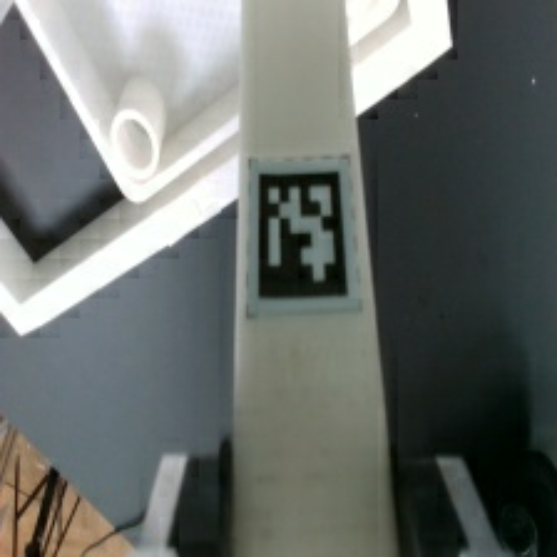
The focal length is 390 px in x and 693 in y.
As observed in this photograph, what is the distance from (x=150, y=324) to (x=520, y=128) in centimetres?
35.0

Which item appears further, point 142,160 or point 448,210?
point 448,210

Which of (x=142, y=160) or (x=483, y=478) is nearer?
(x=142, y=160)

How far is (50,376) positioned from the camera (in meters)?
0.451

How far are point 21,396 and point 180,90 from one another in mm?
332

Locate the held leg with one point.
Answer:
(304, 274)

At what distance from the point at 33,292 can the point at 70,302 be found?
0.118 feet

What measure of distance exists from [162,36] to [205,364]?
0.218 m

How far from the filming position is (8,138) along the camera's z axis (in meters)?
0.319

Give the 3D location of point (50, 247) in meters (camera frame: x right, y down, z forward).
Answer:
(-0.215, -0.014, 0.367)

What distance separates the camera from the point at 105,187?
33.7cm

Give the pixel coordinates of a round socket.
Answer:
(138, 138)

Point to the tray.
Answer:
(88, 237)

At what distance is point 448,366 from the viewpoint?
0.425m

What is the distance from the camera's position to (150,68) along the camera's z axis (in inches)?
11.34

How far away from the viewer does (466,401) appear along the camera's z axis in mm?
452

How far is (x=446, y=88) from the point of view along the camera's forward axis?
290 mm

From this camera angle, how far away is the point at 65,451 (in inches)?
20.36

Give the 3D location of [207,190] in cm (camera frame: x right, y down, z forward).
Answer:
(-5.7, -3.6, 29.7)
